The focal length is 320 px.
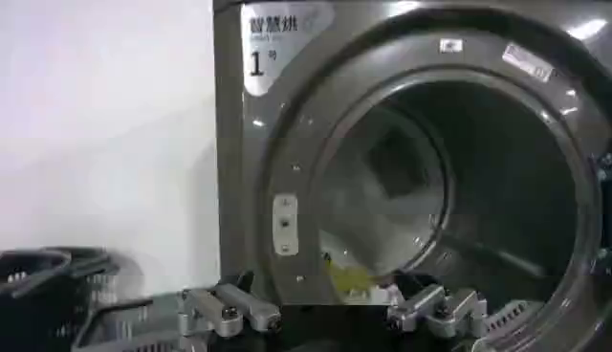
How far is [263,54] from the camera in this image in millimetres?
148

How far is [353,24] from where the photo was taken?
0.15 m

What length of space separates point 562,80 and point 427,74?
6.7 cm

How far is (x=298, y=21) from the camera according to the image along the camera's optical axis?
0.15m

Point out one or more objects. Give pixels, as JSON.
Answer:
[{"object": "open porthole", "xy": [449, 181]}]

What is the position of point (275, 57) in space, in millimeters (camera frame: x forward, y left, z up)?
(149, 14, 56)

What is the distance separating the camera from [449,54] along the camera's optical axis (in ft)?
0.52

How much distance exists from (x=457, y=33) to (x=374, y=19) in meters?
0.04

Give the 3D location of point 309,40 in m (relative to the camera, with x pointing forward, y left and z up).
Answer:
(0.149, -0.001, 0.064)

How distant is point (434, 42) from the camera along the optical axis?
0.16 meters

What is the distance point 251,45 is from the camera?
147mm

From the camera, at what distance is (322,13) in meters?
0.15

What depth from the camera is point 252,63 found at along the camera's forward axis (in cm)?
14.8
